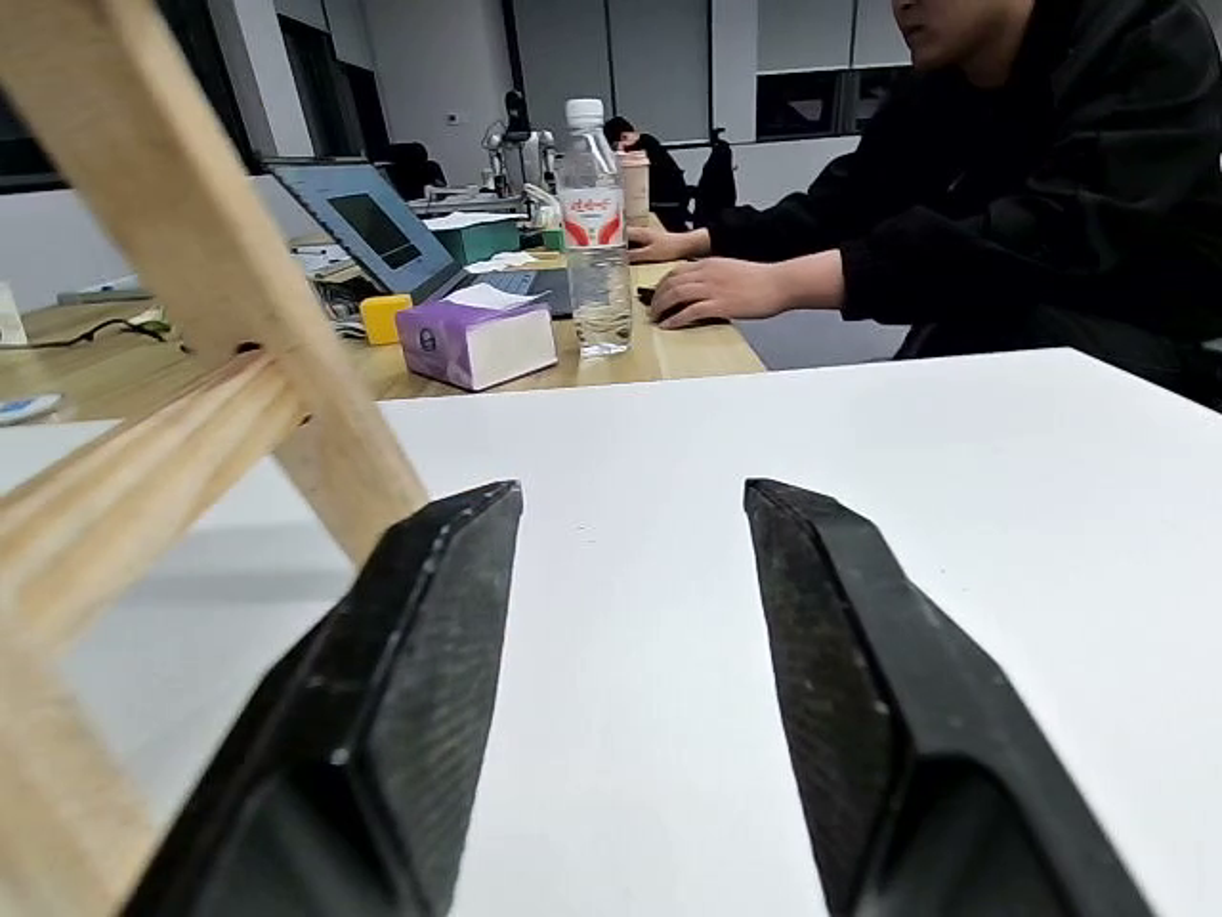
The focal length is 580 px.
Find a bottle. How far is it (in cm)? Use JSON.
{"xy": [592, 190], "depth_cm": 52.2}
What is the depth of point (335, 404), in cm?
19.9
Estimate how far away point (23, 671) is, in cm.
8.9
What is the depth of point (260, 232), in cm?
17.3
